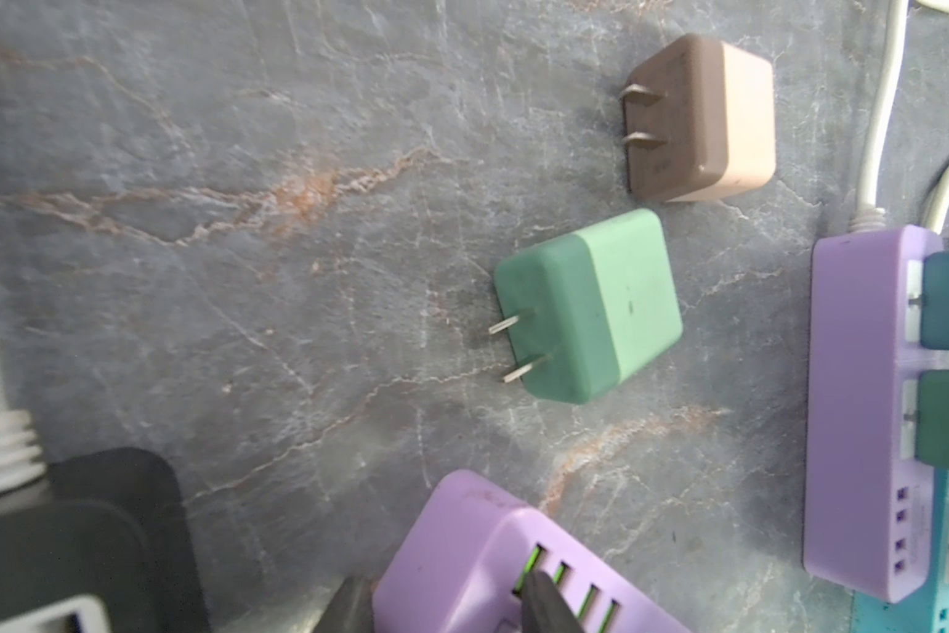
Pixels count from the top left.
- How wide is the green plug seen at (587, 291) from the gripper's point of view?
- 5.0 centimeters
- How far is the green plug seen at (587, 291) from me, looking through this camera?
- 10.7 centimeters
